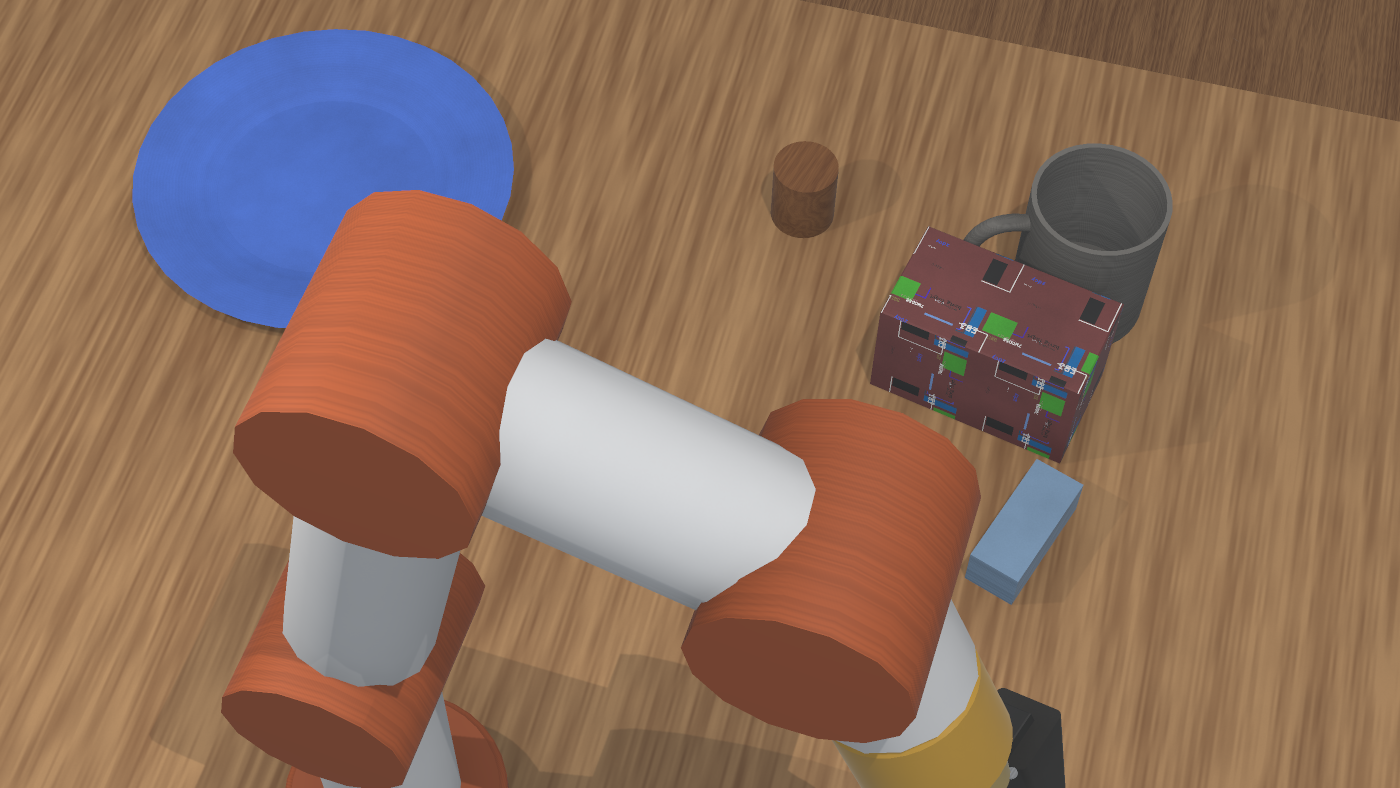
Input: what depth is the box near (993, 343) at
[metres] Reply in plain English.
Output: The box near (993, 343) lies at roughly 1.18 metres from the camera.
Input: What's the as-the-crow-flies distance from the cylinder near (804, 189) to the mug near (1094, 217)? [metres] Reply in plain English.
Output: From the cylinder near (804, 189) to the mug near (1094, 217) it is 0.17 metres.
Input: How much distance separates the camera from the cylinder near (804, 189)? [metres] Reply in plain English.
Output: Relative to the camera, the cylinder near (804, 189) sits at a depth of 1.27 metres.
